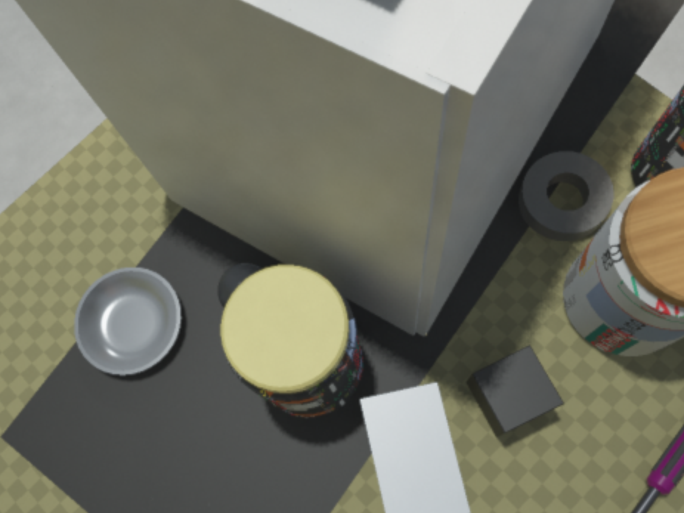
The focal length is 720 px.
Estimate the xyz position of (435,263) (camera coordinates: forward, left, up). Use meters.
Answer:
(0.377, -0.048, -0.004)

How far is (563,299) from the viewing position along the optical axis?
21.60 inches

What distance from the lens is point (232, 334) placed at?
1.383 ft

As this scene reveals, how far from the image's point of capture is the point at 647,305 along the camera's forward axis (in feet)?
1.384

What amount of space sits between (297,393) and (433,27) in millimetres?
260

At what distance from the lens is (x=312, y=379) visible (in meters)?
0.410

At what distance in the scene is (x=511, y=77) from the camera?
268mm

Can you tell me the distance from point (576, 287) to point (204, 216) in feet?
0.964

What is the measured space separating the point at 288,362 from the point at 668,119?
1.016ft

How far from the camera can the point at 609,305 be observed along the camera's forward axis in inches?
18.20

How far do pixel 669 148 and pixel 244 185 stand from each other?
29.6 centimetres

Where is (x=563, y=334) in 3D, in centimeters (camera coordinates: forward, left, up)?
(54.7, -16.7, -5.9)

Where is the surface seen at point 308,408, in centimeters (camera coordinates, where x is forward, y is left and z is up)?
(47.9, 2.3, -10.3)

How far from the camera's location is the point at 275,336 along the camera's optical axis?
419 mm

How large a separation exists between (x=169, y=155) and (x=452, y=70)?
0.292 meters

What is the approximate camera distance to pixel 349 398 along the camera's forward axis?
0.536m

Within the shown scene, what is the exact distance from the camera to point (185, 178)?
1.641 ft
